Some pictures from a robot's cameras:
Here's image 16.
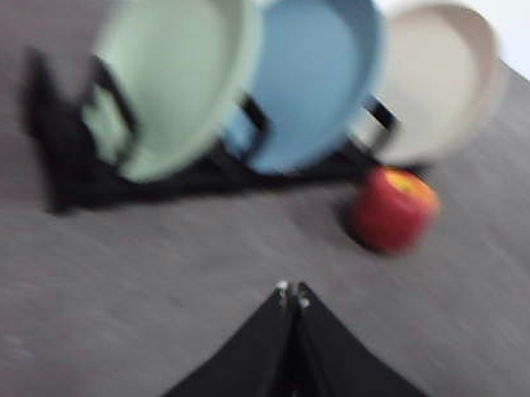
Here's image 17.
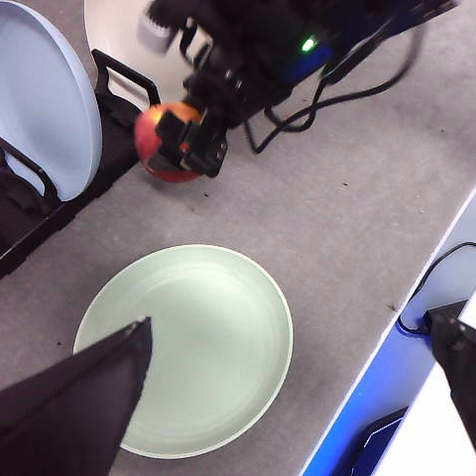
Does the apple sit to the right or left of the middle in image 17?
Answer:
Left.
